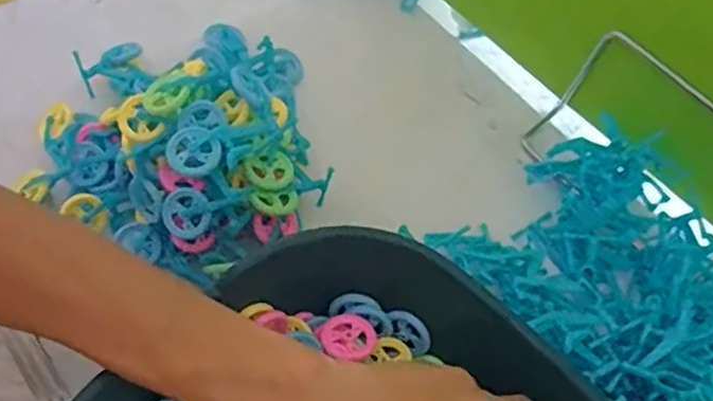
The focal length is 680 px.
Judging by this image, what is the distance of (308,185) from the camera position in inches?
16.38

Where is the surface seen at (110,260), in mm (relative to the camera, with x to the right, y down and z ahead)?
(-108, 27, 285)

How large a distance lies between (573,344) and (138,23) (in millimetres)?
383

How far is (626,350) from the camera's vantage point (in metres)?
0.396

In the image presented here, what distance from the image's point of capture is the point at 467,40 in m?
0.538

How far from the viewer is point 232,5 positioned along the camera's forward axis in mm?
532

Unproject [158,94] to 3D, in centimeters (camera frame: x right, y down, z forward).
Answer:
(-11.6, -6.0, 38.6)

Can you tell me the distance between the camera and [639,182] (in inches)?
18.54

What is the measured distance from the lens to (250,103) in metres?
0.386

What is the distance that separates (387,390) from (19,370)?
25.1cm

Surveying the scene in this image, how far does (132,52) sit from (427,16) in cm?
22.6

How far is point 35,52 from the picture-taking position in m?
0.490

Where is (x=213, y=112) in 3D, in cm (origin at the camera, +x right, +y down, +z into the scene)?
(-8.4, -5.0, 38.9)

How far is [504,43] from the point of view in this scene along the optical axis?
83.8 cm

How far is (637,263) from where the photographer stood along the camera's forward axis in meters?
0.449

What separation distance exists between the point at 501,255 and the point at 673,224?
108mm
